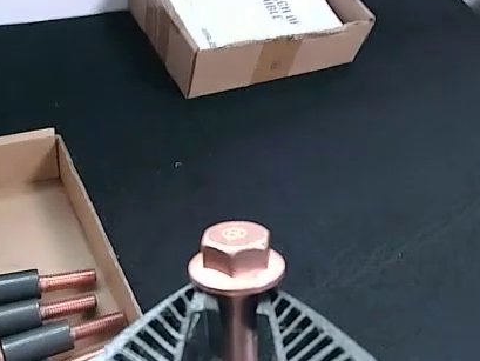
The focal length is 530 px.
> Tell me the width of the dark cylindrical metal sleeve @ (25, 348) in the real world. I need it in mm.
Approximately 16 mm
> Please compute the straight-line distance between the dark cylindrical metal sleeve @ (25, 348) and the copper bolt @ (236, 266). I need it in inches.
Approximately 8 in
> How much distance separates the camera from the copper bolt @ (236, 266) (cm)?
Approximately 12 cm
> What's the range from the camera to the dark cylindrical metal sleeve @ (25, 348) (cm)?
Approximately 27 cm
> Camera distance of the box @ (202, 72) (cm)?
Approximately 39 cm
